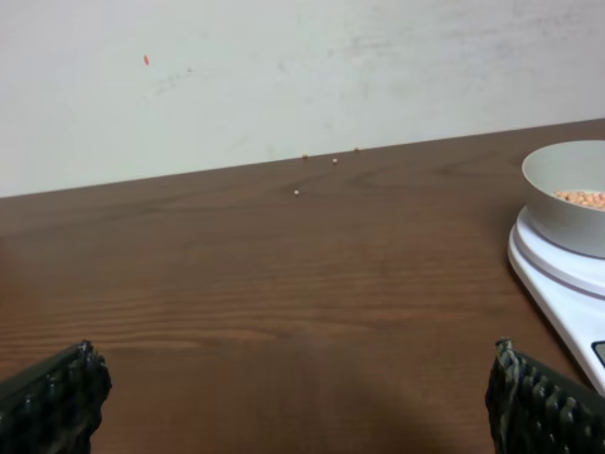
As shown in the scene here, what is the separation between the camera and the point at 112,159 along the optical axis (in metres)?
0.617

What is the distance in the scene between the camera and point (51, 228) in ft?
1.747

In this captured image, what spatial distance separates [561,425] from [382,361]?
222 mm

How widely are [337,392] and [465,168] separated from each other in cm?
35.6

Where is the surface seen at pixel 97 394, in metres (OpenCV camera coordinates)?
(-0.049, 0.040, 0.097)

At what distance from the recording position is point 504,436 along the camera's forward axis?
92 millimetres

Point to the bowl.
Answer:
(600, 203)

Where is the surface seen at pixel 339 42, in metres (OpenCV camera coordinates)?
(0.048, -0.241, 0.533)

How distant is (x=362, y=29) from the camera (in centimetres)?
52.4

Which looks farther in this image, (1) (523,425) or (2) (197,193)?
(2) (197,193)

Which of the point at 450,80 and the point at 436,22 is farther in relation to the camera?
the point at 450,80

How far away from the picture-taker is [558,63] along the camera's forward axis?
54.8cm

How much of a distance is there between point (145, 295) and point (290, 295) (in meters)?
0.141

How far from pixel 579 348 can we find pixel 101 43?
607mm

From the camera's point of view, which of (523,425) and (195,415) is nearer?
(523,425)

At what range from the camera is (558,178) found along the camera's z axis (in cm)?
35.2

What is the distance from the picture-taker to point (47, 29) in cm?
52.3

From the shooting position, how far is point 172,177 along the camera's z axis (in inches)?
24.47
